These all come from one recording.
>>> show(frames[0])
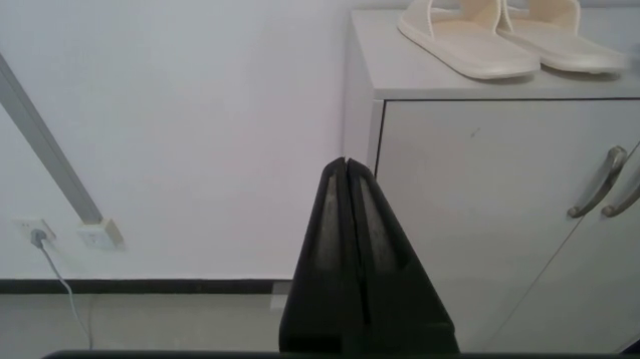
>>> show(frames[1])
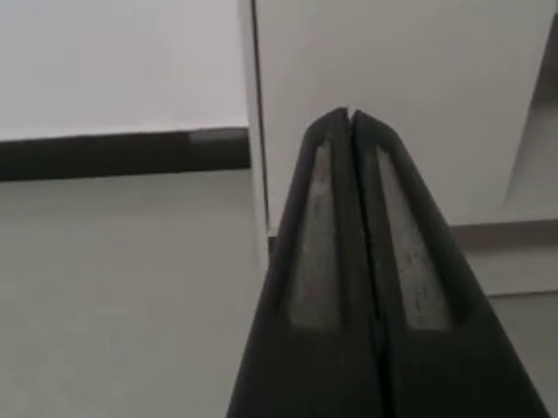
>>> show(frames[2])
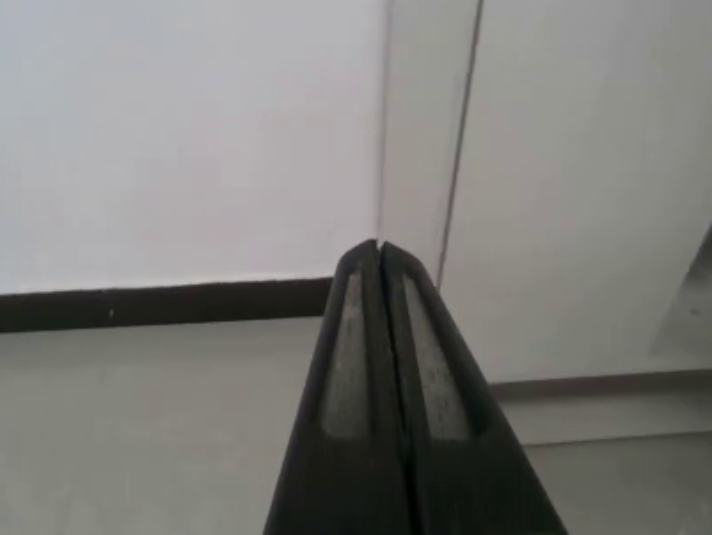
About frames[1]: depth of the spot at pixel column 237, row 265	0.77 m
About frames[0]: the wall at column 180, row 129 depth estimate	0.57 m
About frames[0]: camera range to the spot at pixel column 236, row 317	0.83 m
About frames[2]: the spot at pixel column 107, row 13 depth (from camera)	0.57 m
